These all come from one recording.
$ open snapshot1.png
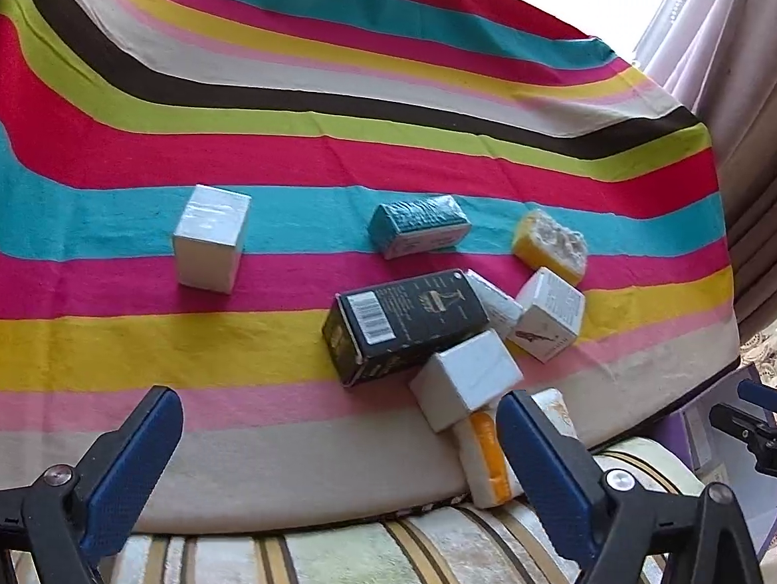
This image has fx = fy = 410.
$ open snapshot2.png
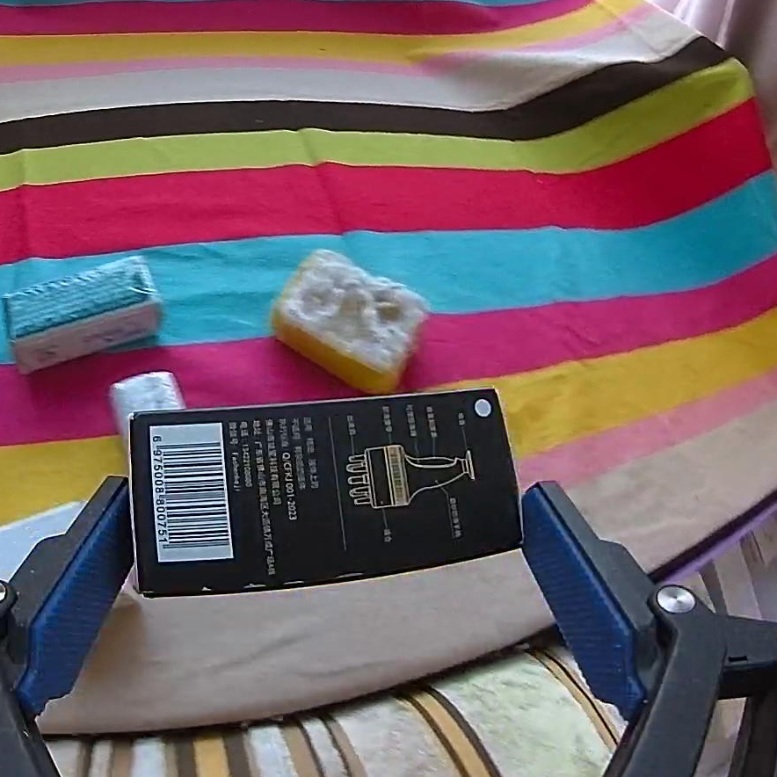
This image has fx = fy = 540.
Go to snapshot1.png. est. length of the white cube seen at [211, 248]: 5.8 centimeters
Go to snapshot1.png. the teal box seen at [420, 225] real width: 3.7 centimeters
